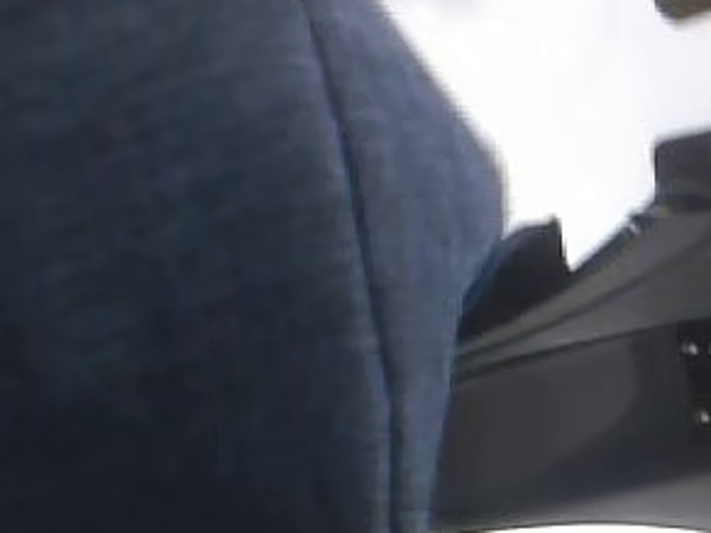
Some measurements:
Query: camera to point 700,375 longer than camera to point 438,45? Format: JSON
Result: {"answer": false}
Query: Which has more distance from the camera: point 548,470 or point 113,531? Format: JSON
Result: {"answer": "point 548,470"}
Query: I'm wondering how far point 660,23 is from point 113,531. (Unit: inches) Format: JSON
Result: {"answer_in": 17.8}
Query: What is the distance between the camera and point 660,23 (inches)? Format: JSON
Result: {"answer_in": 20.5}
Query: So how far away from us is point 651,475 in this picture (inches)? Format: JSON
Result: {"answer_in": 7.3}
